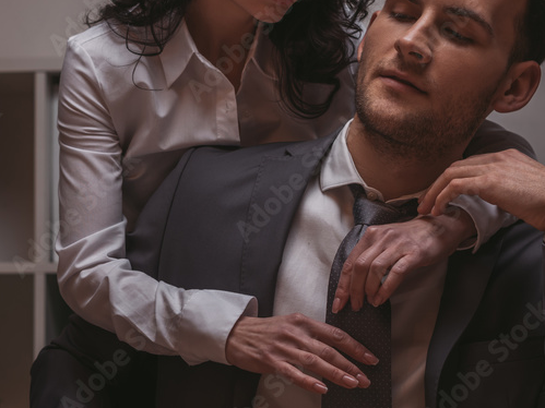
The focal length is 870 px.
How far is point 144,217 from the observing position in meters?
1.51

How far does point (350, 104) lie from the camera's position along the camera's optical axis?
1.73m

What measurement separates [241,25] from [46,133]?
0.63 metres

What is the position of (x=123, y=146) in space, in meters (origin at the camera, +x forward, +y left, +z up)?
(1.64, 0.28, 0.11)

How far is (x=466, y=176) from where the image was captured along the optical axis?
1307 millimetres

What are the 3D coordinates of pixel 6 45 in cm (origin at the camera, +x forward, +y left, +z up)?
(237, 74, 44)

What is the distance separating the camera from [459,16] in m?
1.41

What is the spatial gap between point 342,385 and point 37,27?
156 centimetres

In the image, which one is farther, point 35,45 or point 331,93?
point 35,45

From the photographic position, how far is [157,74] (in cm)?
162

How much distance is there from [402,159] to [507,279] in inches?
10.1

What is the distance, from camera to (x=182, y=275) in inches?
56.1

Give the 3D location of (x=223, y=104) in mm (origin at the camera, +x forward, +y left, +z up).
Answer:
(1616, 91, 185)

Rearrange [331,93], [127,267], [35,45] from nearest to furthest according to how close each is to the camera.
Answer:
[127,267] < [331,93] < [35,45]

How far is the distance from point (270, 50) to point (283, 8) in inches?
5.4

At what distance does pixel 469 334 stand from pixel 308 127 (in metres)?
0.55

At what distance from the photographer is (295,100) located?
168cm

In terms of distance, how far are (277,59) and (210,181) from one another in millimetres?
344

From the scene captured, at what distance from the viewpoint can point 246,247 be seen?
141 centimetres

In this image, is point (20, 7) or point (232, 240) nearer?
point (232, 240)

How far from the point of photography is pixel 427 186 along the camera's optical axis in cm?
153

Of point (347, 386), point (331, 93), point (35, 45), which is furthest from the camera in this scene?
point (35, 45)

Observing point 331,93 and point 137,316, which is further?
point 331,93
